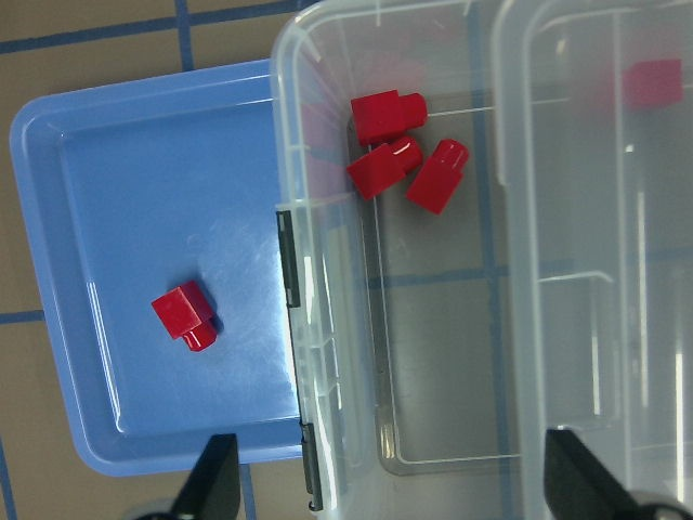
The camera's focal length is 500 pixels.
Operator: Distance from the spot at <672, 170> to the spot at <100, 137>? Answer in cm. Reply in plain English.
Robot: Straight-line distance, the spot at <100, 137> to the spot at <672, 170>: 48.3 centimeters.
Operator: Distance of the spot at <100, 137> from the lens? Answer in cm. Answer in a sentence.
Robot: In camera coordinates, the spot at <100, 137> has a depth of 43.5 centimeters.
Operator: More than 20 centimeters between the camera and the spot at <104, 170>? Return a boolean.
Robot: True
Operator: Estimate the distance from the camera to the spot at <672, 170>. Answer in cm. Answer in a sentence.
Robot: The spot at <672, 170> appears at a camera distance of 41.0 centimeters.
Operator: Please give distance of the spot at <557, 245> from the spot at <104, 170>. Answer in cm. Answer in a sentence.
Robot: The spot at <104, 170> lies at a distance from the spot at <557, 245> of about 39.5 centimeters.
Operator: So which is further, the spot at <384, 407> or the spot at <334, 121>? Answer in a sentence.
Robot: Of the spot at <384, 407> and the spot at <334, 121>, the one sitting further away is the spot at <384, 407>.
